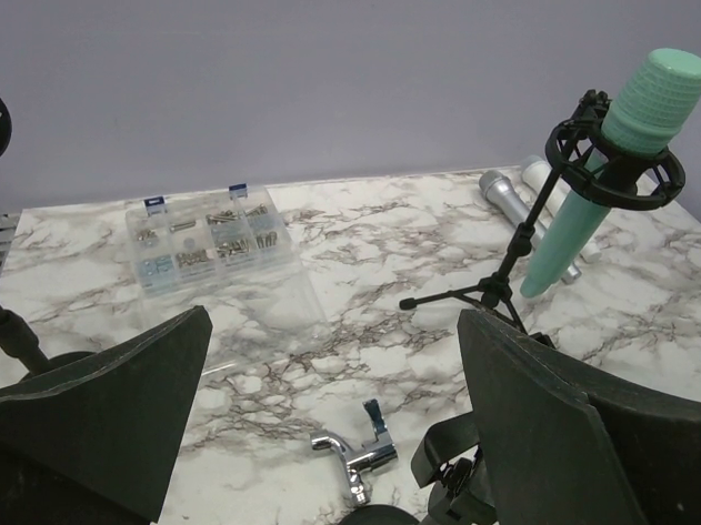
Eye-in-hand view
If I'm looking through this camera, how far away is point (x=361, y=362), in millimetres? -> It's roughly 518 millimetres from the lens.
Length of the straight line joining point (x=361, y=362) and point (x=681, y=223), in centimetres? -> Around 65.8 centimetres, point to point.
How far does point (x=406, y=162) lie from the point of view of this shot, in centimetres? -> It's about 77.2 centimetres away.
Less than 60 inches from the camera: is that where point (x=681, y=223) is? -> yes
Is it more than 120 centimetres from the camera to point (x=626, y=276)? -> no
